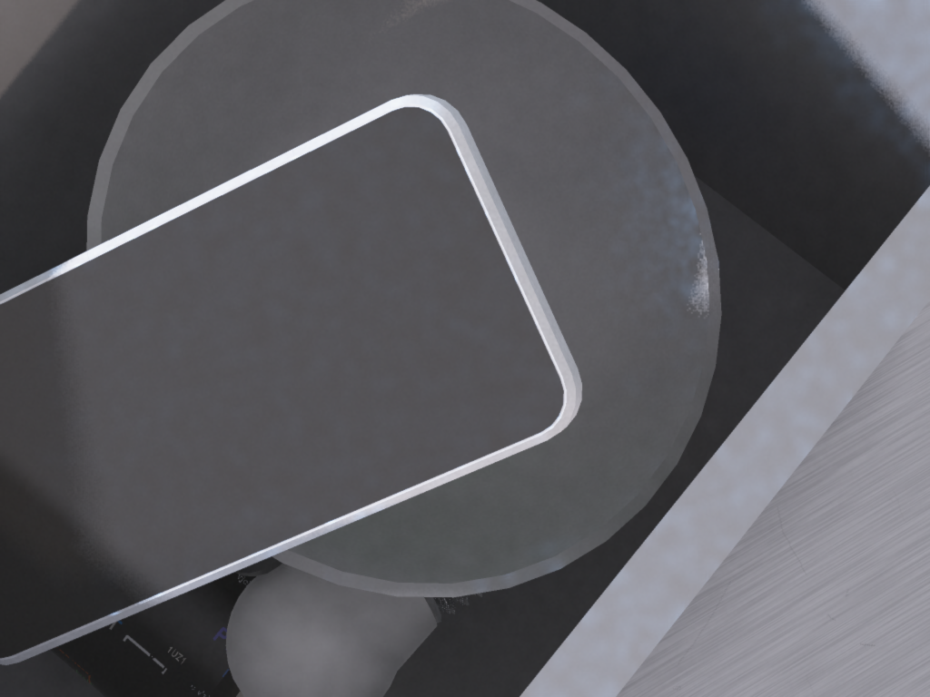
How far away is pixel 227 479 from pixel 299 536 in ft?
0.06

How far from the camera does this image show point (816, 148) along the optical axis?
0.56m

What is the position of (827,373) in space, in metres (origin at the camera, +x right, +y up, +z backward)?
(0.069, -0.005, -0.397)

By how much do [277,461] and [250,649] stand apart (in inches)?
3.78

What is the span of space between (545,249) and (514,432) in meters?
0.12

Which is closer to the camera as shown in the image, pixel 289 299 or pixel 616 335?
pixel 289 299

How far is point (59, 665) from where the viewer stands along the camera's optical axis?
59.7cm

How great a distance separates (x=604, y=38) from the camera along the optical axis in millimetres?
595

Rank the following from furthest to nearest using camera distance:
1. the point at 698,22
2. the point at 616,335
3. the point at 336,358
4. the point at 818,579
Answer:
the point at 818,579 > the point at 698,22 > the point at 616,335 > the point at 336,358

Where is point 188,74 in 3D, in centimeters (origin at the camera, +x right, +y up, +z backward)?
(-6.2, 6.1, -46.5)

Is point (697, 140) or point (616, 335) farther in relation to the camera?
point (697, 140)

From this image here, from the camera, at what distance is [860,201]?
0.56m

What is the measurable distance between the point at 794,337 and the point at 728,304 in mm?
22

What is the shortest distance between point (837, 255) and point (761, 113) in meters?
0.07

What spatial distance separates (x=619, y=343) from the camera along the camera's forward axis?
498 mm

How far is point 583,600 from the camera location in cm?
60.3

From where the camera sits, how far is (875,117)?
0.52 meters

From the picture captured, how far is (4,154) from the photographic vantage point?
0.48 m

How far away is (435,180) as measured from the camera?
0.40m

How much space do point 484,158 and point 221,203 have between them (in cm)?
11.2

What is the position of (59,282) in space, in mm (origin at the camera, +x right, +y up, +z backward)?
(-83, 13, -426)

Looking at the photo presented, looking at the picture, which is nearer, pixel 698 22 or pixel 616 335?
pixel 616 335

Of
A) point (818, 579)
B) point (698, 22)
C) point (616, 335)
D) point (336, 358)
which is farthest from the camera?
point (818, 579)
